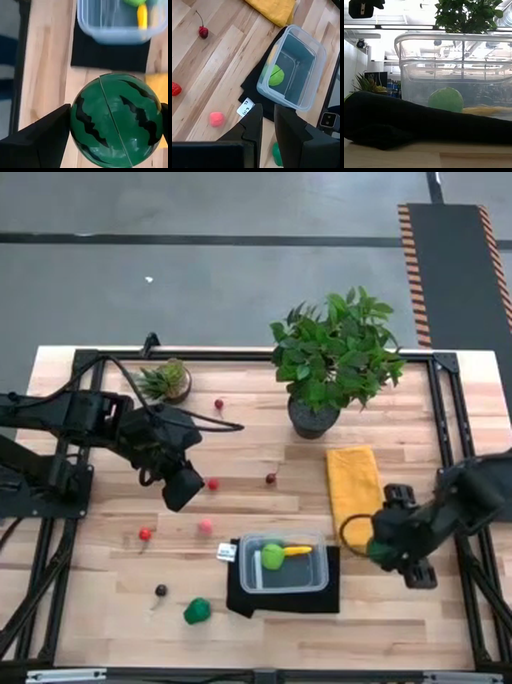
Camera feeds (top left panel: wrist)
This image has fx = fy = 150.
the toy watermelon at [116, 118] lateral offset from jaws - Left 0.3cm.
